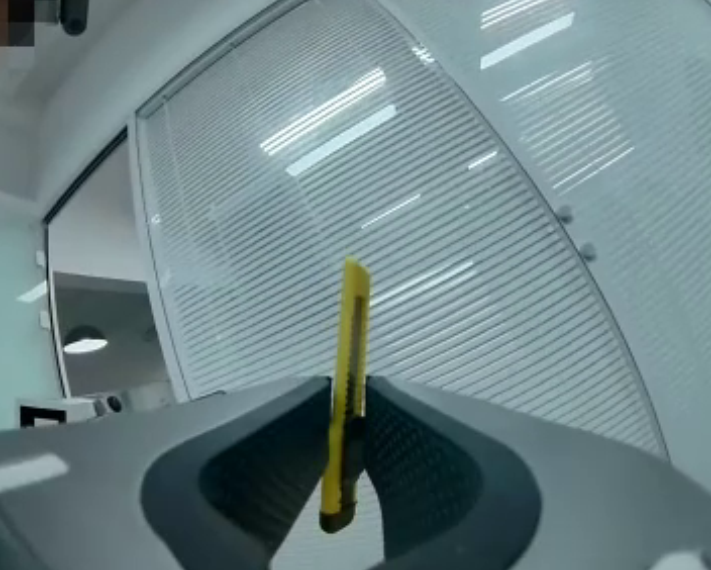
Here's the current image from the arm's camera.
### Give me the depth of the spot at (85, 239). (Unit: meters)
1.635

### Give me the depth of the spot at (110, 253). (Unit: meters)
1.820

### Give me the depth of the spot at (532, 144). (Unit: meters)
0.641

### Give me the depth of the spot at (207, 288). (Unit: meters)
0.909

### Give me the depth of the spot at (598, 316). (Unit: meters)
0.599

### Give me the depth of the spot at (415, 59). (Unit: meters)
0.737

